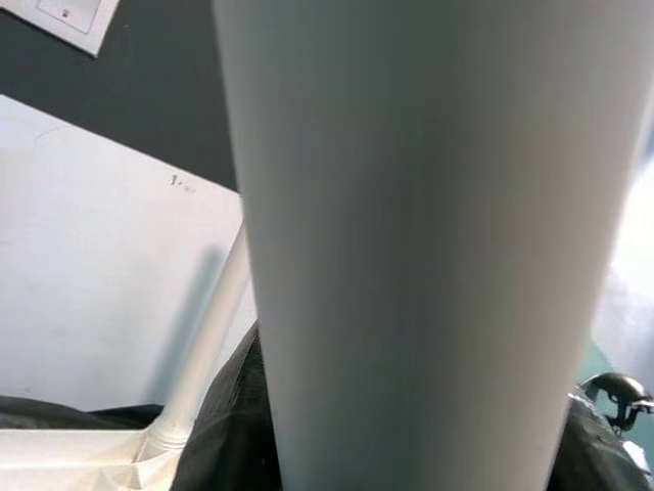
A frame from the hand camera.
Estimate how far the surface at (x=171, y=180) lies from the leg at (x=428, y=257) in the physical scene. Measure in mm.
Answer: roughly 569 millimetres
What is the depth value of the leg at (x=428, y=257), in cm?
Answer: 5.2 centimetres.
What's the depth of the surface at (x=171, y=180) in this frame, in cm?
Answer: The camera is 56.5 centimetres from the surface at (x=171, y=180).
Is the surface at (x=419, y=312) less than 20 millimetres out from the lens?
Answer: no
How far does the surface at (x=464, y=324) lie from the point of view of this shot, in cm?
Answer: Looks like 5.5 centimetres.
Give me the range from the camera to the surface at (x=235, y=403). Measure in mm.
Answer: I'd estimate 64 millimetres.
